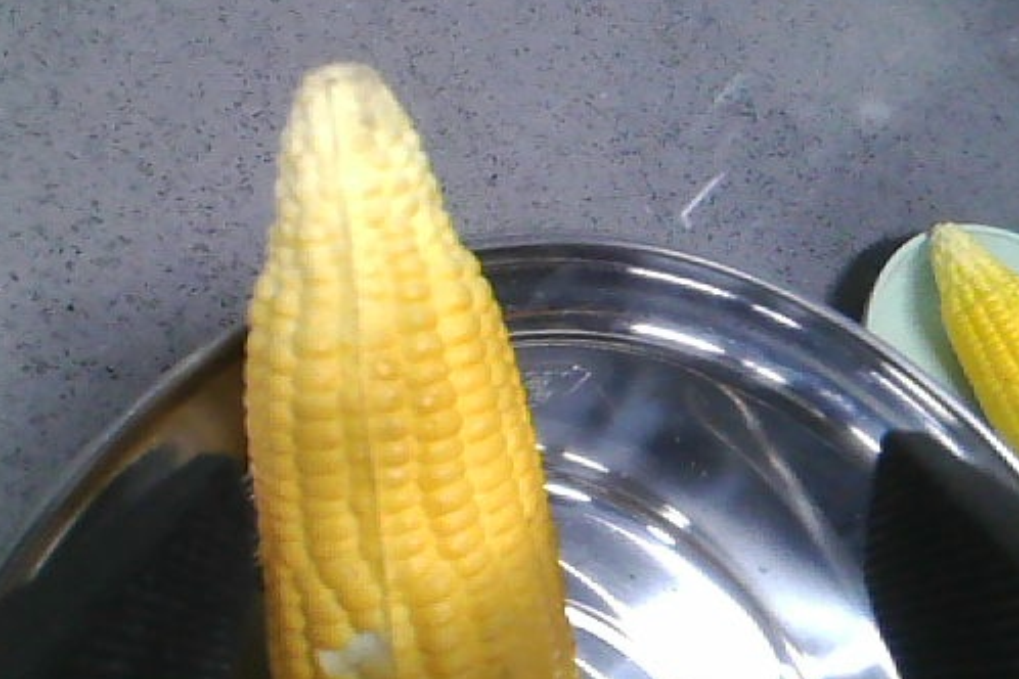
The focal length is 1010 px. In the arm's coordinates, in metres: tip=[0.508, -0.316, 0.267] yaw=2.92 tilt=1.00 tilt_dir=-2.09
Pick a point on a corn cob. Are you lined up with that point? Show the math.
Corn cob: pixel (420, 637)
Going straight down, the gripper lands at: (458, 578)
Gap right in the image ≈ -0.003 m
Gap up in the image ≈ -0.008 m
Image right, in the arm's axes = (cos(yaw), sin(yaw)) = (cos(2.92), sin(2.92)) = (-0.976, 0.220)
Image up, in the arm's axes = (-sin(yaw), cos(yaw)) = (-0.220, -0.976)
Move = gap right × image right + gap up × image up = -0.003 × (-0.976, 0.220) + (-0.008) × (-0.220, -0.976) = (0.005, 0.007) m
Goal = tip + move = (0.508, -0.316) + (0.005, 0.007) = (0.513, -0.309) m
Length of the move = √(0.005² + 0.007²) = 0.009 m
Lined up (within 0.02 m)? 0.009 < 0.02, so yes
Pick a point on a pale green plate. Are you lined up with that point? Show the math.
Pale green plate: pixel (901, 318)
Going straight down, the gripper lands at: (458, 578)
Gap right in the image ≈ 0.247 m
Gap up in the image ≈ 0.169 m
Image right, in the arm's axes = (cos(yaw), sin(yaw)) = (cos(2.92), sin(2.92)) = (-0.976, 0.220)
Image up, in the arm's axes = (-sin(yaw), cos(yaw)) = (-0.220, -0.976)
Move = gap right × image right + gap up × image up = 0.247 × (-0.976, 0.220) + 0.169 × (-0.220, -0.976) = (-0.278, -0.111) m
Goal = tip + move = (0.508, -0.316) + (-0.278, -0.111) = (0.230, -0.427) m
Length of the move = √((-0.278)² + (-0.111)²) = 0.299 m
Lined up (within 0.02 m)? 0.299 ≥ 0.02, so no
